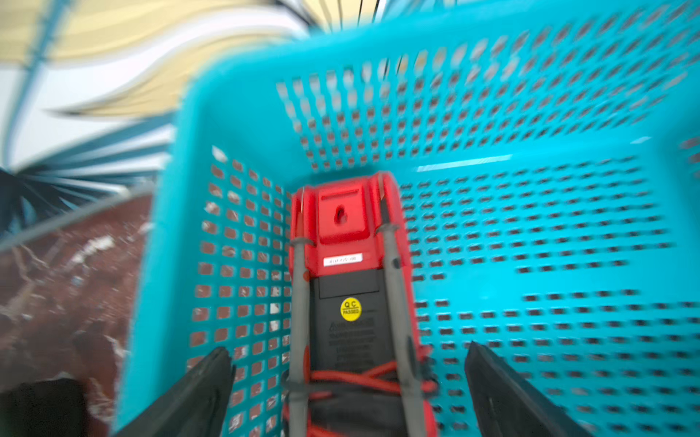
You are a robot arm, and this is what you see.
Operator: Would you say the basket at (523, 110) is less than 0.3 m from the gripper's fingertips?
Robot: Yes.
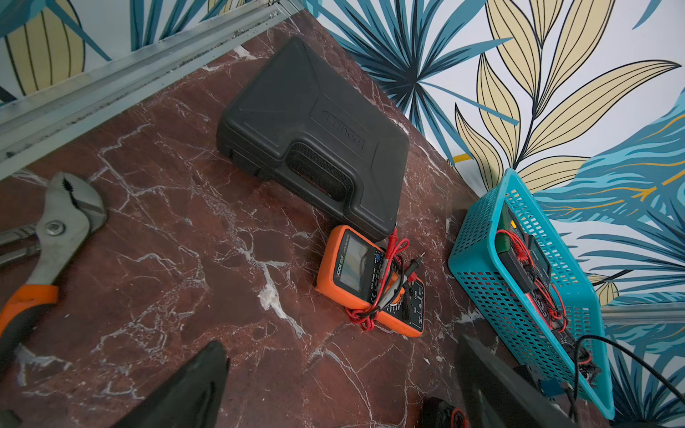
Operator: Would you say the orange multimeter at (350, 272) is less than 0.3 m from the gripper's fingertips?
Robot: Yes.
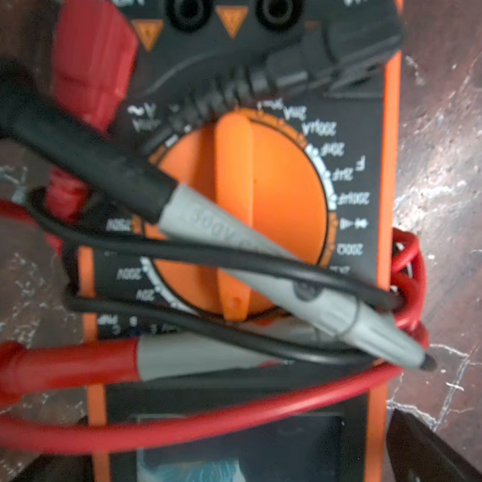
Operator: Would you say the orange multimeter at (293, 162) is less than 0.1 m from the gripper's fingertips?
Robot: Yes.
